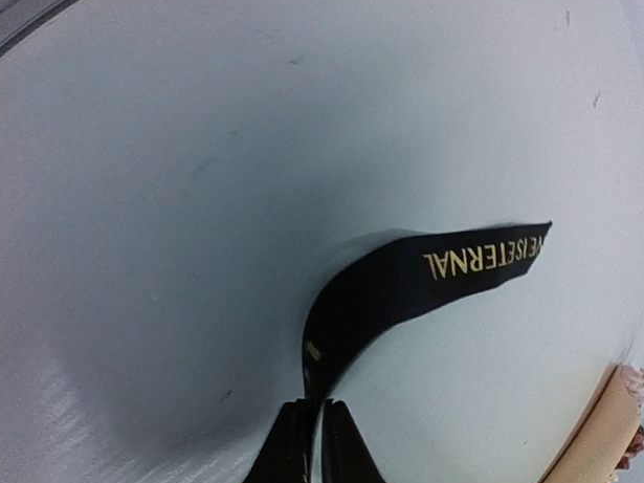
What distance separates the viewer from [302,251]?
10.0cm

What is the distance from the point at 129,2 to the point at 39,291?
77mm

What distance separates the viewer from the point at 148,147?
7.8cm

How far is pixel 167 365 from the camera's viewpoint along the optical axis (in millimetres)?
88

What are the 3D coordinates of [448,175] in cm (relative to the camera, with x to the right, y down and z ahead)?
(4.7, -2.4, 12.4)

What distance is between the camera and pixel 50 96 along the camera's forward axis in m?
0.064

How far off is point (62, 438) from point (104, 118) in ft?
0.300

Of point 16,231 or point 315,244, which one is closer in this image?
point 16,231

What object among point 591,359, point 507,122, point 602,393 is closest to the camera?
point 507,122

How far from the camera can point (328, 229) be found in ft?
0.337

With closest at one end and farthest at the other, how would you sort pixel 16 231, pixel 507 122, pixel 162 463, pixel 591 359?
pixel 16 231
pixel 162 463
pixel 507 122
pixel 591 359

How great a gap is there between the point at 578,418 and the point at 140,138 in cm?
44.7

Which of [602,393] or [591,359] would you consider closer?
[591,359]

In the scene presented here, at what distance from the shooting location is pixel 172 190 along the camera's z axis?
8.2cm

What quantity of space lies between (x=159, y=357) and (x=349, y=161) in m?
0.078

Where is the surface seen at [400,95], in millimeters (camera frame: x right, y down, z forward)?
(26, -48, 109)

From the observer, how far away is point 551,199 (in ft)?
0.537

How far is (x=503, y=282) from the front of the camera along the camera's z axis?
14.9 centimetres

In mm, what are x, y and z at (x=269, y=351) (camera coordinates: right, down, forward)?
(-15, 32, 100)

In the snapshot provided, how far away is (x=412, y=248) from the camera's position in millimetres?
117

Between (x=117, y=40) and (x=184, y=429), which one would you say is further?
(x=184, y=429)

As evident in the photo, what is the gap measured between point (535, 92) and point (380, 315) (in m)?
0.136
